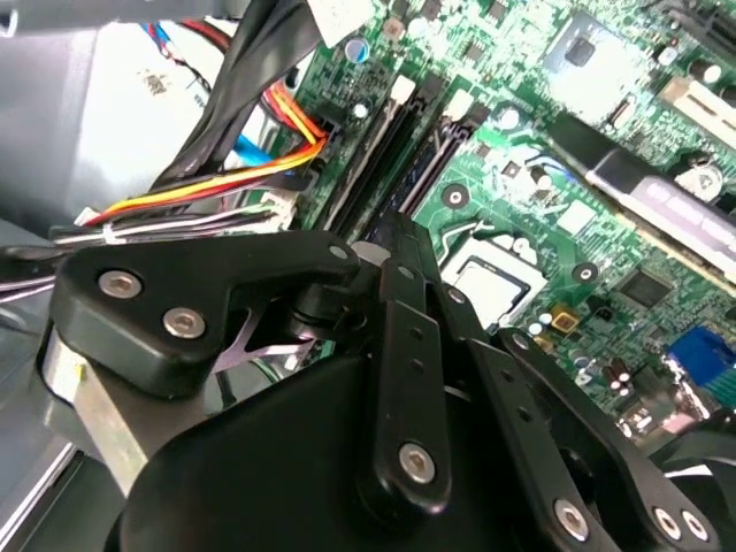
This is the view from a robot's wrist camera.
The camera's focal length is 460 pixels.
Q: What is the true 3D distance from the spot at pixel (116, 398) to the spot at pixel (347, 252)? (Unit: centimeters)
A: 6.6 centimetres
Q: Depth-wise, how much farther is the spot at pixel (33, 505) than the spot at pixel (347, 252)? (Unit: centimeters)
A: 6.6 centimetres
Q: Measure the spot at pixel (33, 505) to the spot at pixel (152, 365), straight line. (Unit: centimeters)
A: 17.9 centimetres
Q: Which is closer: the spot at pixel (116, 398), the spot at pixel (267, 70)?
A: the spot at pixel (116, 398)
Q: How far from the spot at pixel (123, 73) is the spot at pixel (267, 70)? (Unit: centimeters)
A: 12.4 centimetres
